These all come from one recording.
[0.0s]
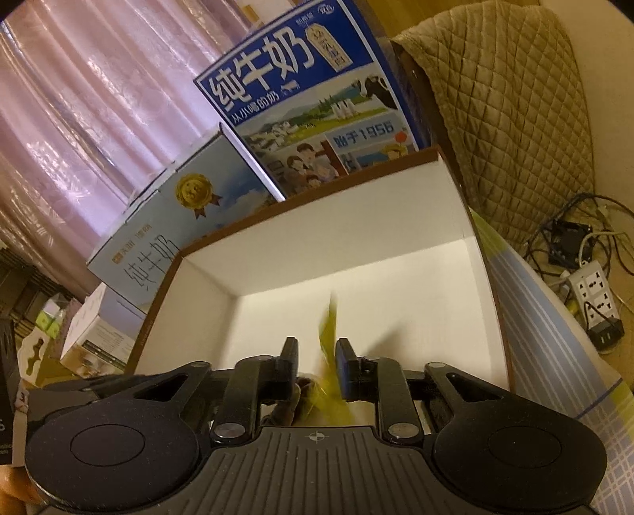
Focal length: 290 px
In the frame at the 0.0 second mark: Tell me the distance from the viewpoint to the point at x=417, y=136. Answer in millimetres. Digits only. 296
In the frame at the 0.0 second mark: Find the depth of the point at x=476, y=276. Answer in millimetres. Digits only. 243
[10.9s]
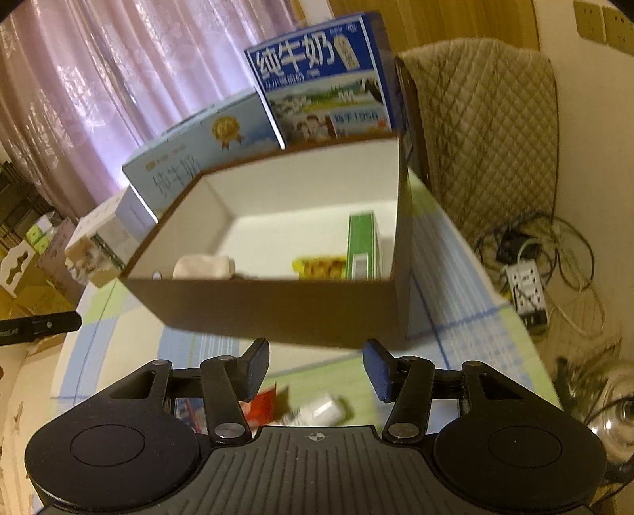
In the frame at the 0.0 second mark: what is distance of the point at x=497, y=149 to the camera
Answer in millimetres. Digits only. 392
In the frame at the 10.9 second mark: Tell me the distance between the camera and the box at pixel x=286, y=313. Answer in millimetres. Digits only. 267
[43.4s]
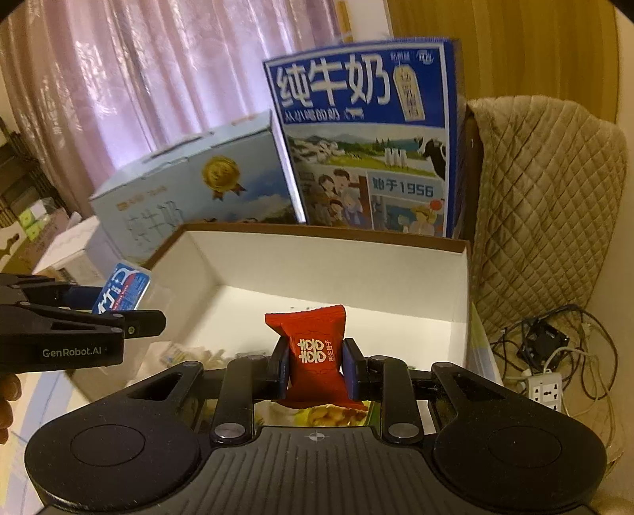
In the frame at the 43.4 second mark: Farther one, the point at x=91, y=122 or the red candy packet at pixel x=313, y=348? point at x=91, y=122
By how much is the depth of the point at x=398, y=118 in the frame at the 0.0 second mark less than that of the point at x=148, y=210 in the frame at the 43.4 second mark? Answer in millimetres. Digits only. 58
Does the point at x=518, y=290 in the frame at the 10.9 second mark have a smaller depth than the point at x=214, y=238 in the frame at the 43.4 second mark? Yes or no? No
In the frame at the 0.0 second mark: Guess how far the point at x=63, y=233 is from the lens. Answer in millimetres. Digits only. 1181
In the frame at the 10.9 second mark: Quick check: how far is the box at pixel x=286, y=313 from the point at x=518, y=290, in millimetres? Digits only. 513
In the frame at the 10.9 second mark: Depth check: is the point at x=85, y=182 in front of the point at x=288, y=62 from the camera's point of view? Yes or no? No
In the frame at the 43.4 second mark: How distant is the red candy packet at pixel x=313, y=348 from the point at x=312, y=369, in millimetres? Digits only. 10
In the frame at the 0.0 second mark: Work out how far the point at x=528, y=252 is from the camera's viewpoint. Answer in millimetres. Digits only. 523
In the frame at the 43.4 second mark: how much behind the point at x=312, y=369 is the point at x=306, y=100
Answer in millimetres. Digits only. 179
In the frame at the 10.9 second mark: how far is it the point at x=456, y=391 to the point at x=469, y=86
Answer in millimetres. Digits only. 613
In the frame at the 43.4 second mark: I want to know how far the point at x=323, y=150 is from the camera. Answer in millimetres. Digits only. 350
